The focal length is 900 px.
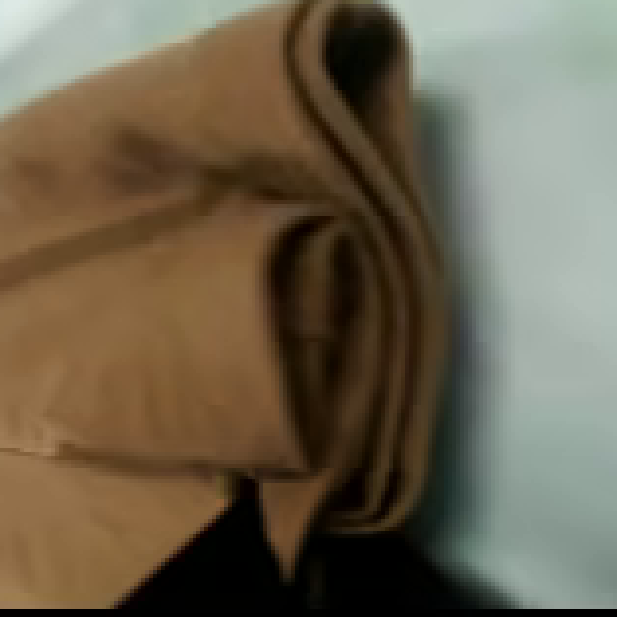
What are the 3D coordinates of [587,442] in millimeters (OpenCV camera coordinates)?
(42, 20, 136)

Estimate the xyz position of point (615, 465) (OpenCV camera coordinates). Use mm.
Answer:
(45, 23, 134)

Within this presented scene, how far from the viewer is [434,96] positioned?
0.133 meters

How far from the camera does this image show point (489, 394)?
14.3 cm

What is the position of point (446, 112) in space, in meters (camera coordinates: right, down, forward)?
(0.020, -0.029, 0.133)

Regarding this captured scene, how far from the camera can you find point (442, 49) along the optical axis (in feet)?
0.424

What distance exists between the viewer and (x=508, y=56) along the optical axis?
0.123 m

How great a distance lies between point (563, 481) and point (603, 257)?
0.036 m

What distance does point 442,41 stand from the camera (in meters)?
0.129

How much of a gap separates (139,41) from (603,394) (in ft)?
0.343

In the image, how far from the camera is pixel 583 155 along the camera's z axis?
122mm

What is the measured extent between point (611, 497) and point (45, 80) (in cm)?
14.1

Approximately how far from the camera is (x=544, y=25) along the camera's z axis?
11.8 cm

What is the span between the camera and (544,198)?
0.419 feet

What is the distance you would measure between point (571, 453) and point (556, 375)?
13 mm

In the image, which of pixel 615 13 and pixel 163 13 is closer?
pixel 615 13

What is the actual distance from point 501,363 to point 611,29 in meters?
0.052

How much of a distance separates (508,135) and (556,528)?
0.061 metres

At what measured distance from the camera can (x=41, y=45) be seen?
19.0 centimetres
